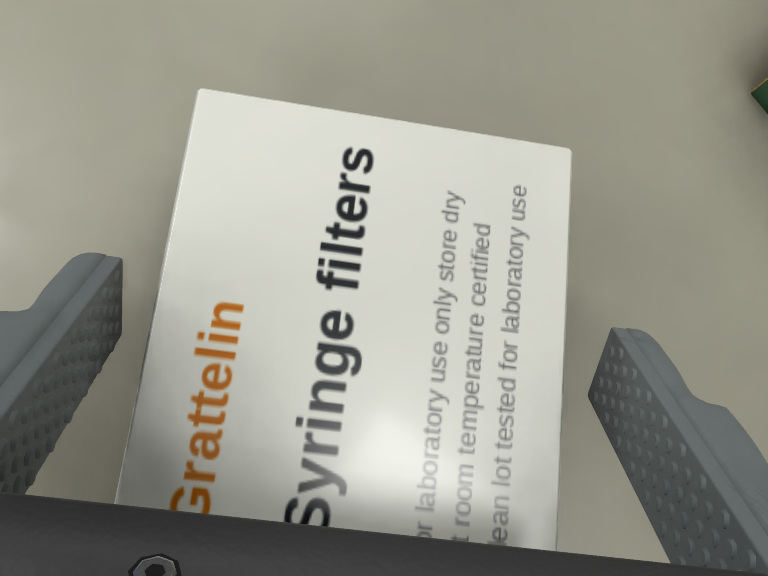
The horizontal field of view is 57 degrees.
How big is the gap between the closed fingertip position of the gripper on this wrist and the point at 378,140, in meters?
0.044

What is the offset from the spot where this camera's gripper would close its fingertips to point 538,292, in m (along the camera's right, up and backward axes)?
(0.038, 0.009, 0.004)

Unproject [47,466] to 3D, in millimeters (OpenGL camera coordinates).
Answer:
(-98, -52, -207)

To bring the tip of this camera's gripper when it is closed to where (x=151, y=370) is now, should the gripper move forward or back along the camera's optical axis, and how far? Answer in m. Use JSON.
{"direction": "back", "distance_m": 0.019}

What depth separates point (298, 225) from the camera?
0.516 feet

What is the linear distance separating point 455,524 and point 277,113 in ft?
0.323

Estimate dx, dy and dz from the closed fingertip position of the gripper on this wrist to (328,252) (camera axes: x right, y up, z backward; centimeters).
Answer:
(-0.9, 1.8, 0.8)

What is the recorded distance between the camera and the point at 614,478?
0.750 feet

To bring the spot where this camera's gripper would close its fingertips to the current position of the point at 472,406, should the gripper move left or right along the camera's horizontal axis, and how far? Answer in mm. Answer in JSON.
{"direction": "right", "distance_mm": 22}

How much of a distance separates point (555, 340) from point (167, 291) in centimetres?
8.5

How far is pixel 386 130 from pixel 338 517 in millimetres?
87

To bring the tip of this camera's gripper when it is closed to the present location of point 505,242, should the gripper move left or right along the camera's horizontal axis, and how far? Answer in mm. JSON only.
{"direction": "right", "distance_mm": 31}

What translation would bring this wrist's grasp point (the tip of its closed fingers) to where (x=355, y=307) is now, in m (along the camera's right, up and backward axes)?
(-0.003, 0.005, 0.010)

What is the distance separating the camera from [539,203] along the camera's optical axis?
16.7 cm

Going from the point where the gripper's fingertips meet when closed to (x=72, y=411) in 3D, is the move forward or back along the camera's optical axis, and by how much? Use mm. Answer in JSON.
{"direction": "back", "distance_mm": 32}

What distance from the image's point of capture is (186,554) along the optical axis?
70mm

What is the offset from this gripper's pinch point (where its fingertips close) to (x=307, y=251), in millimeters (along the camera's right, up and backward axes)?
(-13, 18, 9)

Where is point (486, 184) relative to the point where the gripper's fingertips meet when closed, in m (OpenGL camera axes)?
(0.027, 0.034, -0.001)

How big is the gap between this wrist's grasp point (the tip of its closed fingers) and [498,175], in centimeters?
4.7

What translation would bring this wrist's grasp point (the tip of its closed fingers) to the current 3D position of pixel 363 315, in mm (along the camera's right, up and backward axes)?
(-1, 4, 11)
